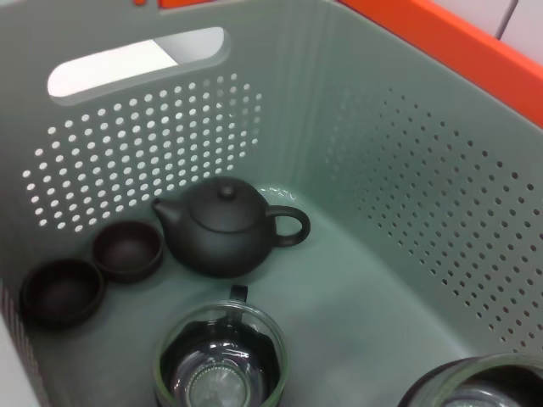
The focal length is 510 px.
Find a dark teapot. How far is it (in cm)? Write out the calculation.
Pixel: (219, 228)
Edge pixels: (170, 248), (279, 206)
Span in pixels = sqrt((279 - 170)^2 + (248 - 206)^2) = 117 px
True span: about 7.8 cm
Depth = focal length * true span / span in pixels = 510 * 7.8 / 117 = 34.0 cm
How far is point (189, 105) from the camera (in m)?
0.33
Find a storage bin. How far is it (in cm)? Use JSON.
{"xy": [411, 170], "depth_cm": 31.8}
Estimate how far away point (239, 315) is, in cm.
30.4
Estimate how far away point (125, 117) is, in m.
0.30
